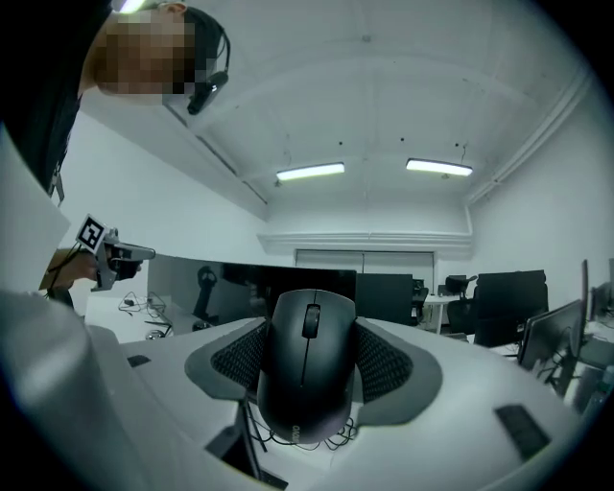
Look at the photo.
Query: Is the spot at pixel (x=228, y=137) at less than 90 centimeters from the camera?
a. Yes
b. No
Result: b
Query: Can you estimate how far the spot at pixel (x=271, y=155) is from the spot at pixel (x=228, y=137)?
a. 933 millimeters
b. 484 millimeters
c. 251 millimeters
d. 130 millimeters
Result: a
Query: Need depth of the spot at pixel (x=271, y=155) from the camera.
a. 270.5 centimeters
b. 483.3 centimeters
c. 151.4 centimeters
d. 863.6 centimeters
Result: a
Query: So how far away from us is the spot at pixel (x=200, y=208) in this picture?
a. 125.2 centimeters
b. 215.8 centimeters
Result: b
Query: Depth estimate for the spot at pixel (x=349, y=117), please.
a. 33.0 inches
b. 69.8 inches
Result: b
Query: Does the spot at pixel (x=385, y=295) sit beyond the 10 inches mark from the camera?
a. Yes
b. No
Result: a
